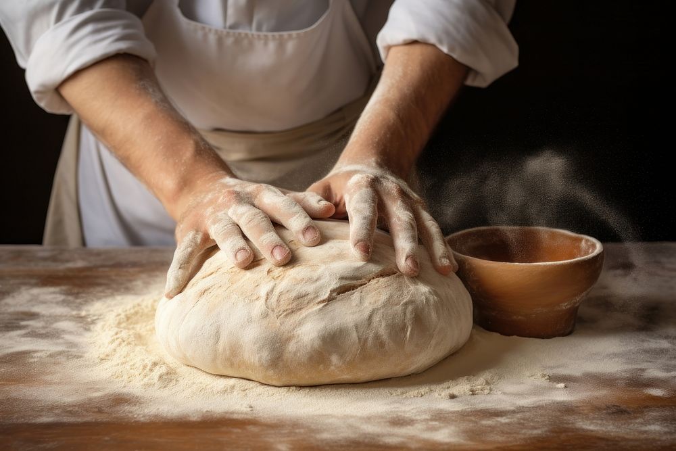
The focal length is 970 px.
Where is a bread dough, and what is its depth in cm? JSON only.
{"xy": [317, 315], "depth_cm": 103.9}
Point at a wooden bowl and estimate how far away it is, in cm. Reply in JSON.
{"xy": [526, 277], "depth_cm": 111.1}
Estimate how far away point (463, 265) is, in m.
1.166
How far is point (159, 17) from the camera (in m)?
1.509
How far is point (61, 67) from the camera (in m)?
1.349
